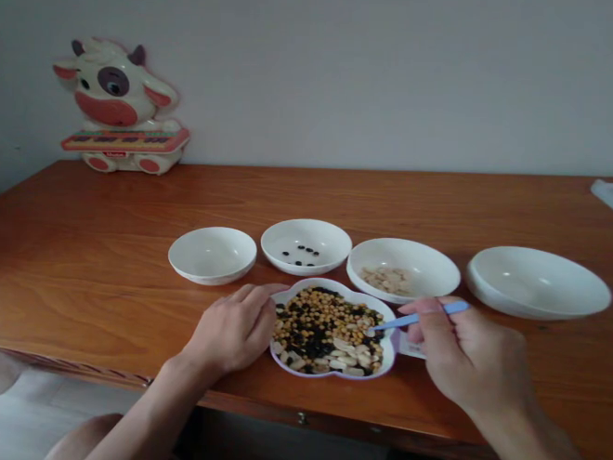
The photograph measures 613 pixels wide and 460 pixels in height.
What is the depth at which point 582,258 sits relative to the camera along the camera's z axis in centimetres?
49.3

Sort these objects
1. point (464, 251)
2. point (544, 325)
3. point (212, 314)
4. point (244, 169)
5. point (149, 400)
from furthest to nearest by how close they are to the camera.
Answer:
point (244, 169) → point (464, 251) → point (544, 325) → point (212, 314) → point (149, 400)

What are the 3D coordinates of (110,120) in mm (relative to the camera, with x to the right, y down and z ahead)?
(-420, -317, 566)

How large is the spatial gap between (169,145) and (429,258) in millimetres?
540

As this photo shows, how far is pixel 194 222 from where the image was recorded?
0.50 m

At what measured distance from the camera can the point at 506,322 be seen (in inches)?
15.36

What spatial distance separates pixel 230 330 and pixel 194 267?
158mm

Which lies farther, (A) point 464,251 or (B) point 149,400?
(A) point 464,251

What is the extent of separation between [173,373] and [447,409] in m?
0.26

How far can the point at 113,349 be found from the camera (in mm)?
284

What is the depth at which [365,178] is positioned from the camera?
675mm

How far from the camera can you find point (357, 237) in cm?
49.3

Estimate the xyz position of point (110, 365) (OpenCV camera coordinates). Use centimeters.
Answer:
(-22.4, 20.8, 27.3)

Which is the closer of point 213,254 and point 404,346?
point 404,346

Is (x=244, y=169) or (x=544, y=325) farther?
(x=244, y=169)

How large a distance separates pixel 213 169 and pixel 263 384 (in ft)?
1.95

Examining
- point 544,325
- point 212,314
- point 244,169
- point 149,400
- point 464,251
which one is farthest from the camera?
point 244,169

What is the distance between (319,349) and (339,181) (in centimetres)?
46.5

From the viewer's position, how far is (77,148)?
0.57m

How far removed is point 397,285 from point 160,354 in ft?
1.03

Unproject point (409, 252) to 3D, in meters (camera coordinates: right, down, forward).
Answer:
(0.124, 0.039, 0.410)

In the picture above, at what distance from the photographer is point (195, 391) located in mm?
234

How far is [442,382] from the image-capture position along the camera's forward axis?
0.808ft
